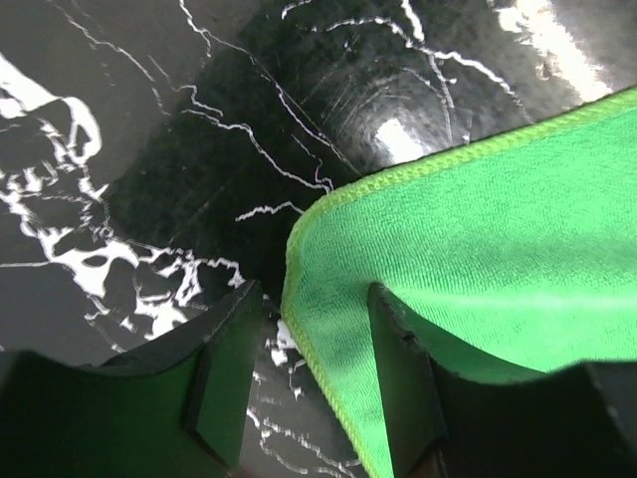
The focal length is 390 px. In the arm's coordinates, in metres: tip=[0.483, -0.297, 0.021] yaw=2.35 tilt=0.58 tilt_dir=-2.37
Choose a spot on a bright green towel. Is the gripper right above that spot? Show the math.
Bright green towel: at (503, 234)
Spot straight below the gripper: (315, 291)
Gap right in the image ≈ 0.068 m
Gap up in the image ≈ 0.024 m
Image right, in the arm's axes = (cos(yaw), sin(yaw)) = (cos(2.35), sin(2.35)) = (-0.703, 0.711)
Image up, in the arm's axes = (-sin(yaw), cos(yaw)) = (-0.711, -0.703)
Move = gap right × image right + gap up × image up = 0.068 × (-0.703, 0.711) + 0.024 × (-0.711, -0.703) = (-0.065, 0.031) m
Goal = tip + move = (0.483, -0.297) + (-0.065, 0.031) = (0.418, -0.266) m
Length of the move = √((-0.065)² + 0.031²) = 0.072 m
Lined up (within 0.02 m)? 0.072 ≥ 0.02, so no
